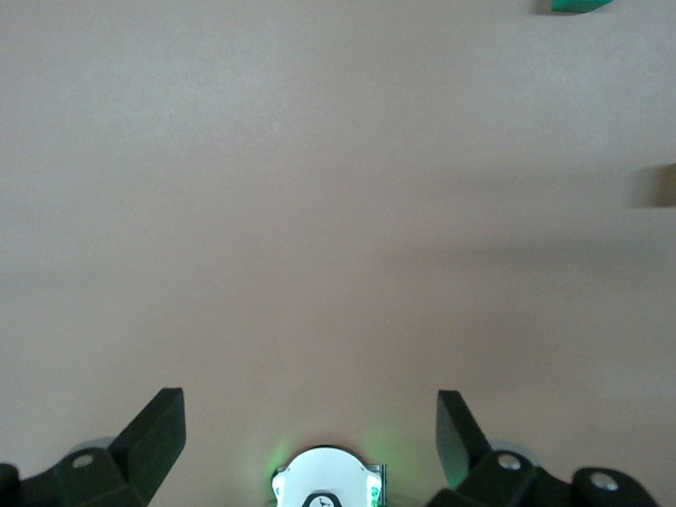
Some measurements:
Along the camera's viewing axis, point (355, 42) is 21.8 in out.
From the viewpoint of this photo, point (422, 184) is 23.8 in away.
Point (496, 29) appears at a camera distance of 21.4 in.
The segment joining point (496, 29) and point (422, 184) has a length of 8.5 in.
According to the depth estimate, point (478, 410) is 27.8 in from the camera.
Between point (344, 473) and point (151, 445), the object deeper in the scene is point (344, 473).
